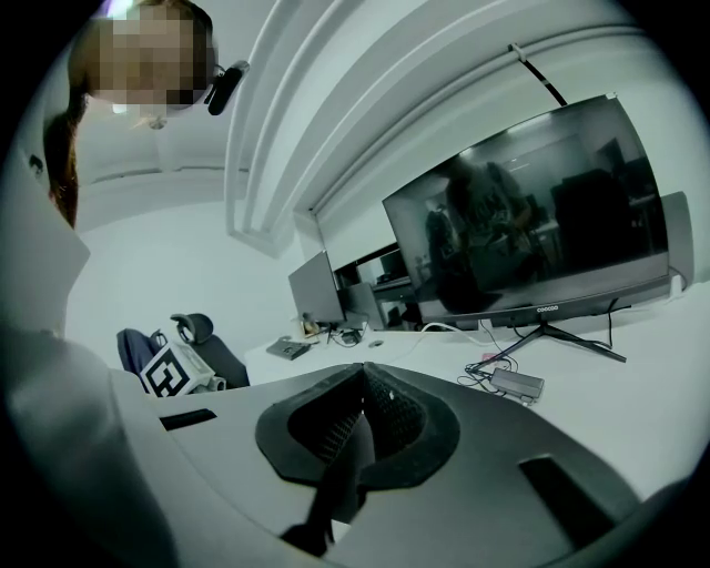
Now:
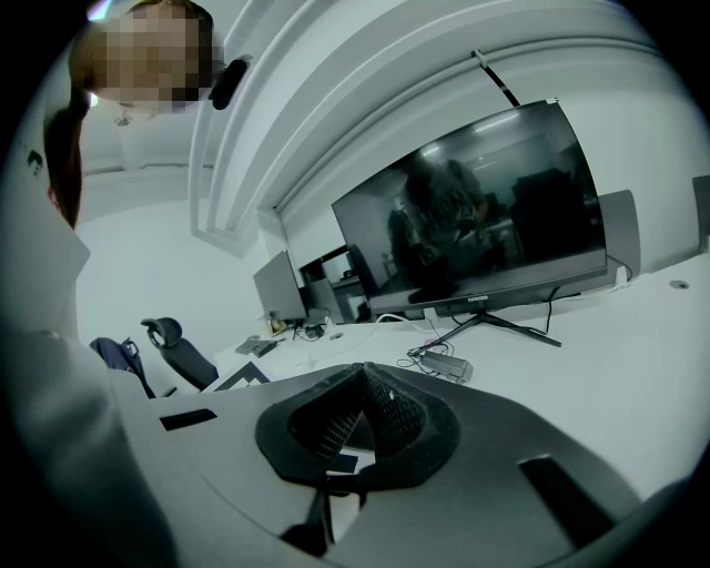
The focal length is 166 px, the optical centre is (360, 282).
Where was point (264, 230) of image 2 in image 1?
[300, 231]
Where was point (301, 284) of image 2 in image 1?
[337, 287]
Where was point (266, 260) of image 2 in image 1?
[302, 261]
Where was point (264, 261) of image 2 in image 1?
[300, 262]
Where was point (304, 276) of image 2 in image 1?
[339, 279]
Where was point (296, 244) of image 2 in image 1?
[332, 246]
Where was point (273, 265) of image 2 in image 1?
[309, 267]
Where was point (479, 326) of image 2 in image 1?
[542, 339]
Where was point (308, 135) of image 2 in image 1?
[346, 134]
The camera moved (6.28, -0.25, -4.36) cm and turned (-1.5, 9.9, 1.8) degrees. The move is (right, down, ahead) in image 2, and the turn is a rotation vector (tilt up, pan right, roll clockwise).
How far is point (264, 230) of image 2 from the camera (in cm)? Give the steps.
Same point in image 1: (300, 231)
Lens distortion: too large to triangulate
Depth: about 127.3 cm
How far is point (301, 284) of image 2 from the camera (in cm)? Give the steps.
Same point in image 1: (337, 287)
Lens distortion: small
Without the rotation = (337, 287) rotated by (1.5, -9.9, -1.8) degrees = (307, 284)
Disparity in x = 307 - 301 = 6 px, too small to triangulate
Depth: about 144.1 cm
